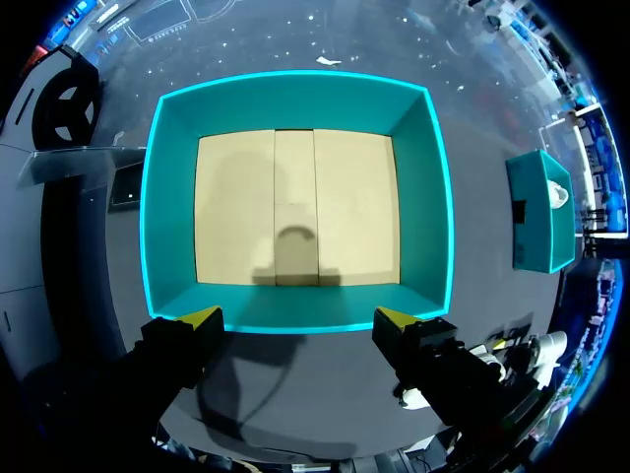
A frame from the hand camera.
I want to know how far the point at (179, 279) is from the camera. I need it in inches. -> 10.7 inches
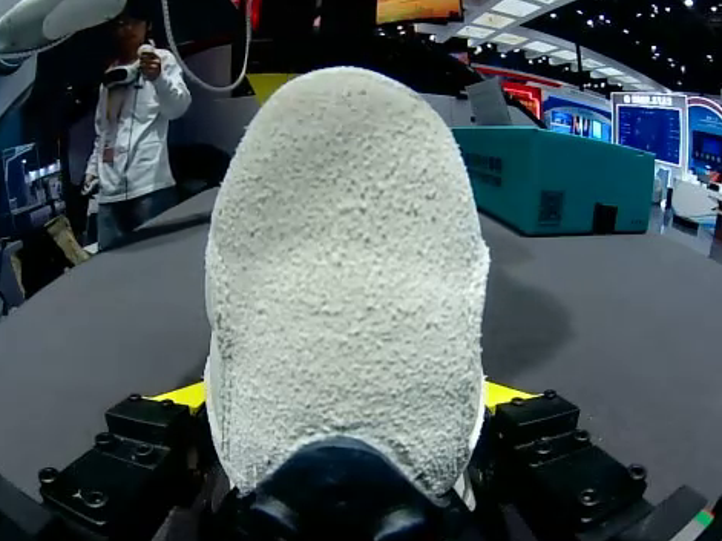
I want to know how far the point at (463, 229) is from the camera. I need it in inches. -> 2.7 inches
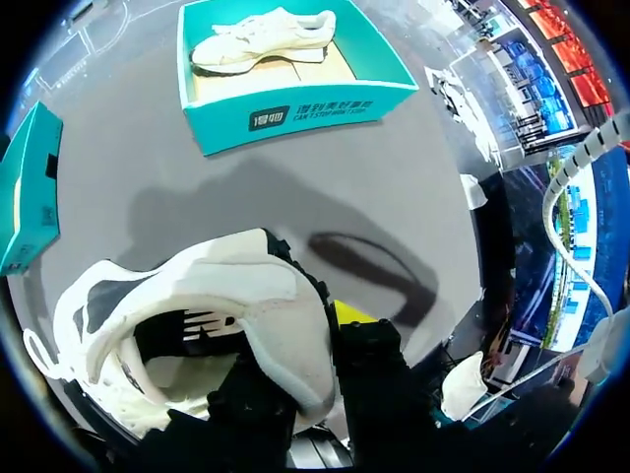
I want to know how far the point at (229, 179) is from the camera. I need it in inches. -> 12.1 inches
